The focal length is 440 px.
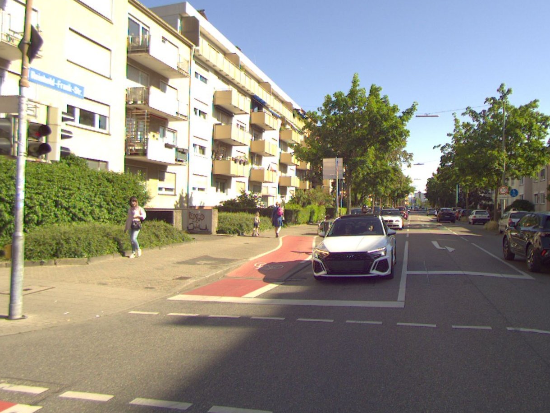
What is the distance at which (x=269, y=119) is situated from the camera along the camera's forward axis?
45.4 m

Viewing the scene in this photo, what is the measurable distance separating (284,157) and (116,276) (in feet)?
147

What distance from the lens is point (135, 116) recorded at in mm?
24900

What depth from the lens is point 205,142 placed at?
35215 mm

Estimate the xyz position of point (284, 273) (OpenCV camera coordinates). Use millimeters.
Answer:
(257, 1599, 11113)

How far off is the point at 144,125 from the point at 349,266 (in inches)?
822

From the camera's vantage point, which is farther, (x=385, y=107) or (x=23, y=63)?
(x=385, y=107)

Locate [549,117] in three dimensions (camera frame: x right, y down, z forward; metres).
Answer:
(19.84, -6.21, 30.92)

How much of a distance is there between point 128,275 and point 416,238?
552 inches

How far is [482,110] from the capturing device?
112 feet

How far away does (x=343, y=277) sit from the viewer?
379 inches

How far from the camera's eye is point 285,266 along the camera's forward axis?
11.9m

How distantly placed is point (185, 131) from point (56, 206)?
1886 cm

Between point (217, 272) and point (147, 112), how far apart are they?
18760 millimetres

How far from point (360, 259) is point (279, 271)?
2457 mm

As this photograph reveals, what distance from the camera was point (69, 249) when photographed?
11.8 meters

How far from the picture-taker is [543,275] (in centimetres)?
995

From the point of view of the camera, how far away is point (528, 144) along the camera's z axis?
31.1m

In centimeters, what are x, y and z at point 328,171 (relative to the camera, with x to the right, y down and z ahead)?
(277, -169, 2247)

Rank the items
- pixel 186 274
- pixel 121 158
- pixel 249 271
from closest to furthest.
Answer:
1. pixel 186 274
2. pixel 249 271
3. pixel 121 158

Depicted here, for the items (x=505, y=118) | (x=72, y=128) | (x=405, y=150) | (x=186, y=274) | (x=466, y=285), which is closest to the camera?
(x=466, y=285)

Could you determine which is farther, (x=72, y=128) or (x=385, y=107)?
(x=385, y=107)
